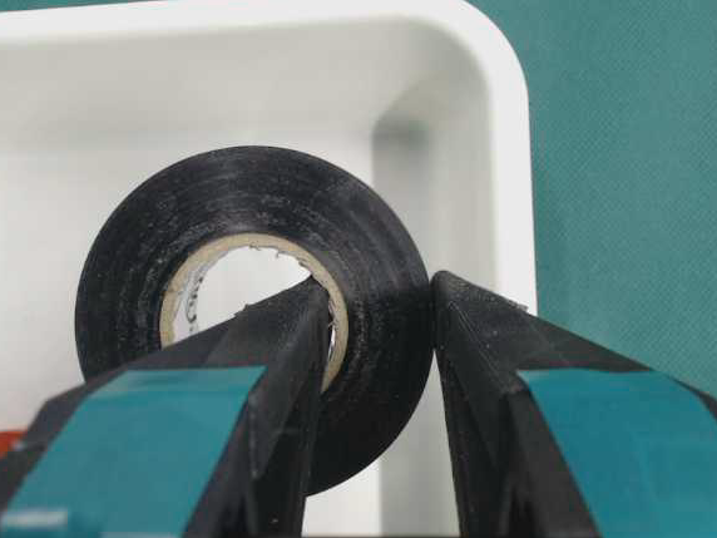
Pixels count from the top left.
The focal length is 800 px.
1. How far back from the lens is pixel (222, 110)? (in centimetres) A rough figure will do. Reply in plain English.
It's 23 centimetres away.
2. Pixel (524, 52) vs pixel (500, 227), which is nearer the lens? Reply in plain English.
Going with pixel (500, 227).
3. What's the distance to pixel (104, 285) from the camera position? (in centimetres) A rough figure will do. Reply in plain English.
It's about 16 centimetres away.
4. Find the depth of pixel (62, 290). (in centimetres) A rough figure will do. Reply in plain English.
Looks like 23 centimetres.
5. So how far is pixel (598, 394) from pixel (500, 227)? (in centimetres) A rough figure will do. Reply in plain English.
Around 10 centimetres, point to point.
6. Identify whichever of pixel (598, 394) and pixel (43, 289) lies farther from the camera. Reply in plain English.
Pixel (43, 289), it's more distant.
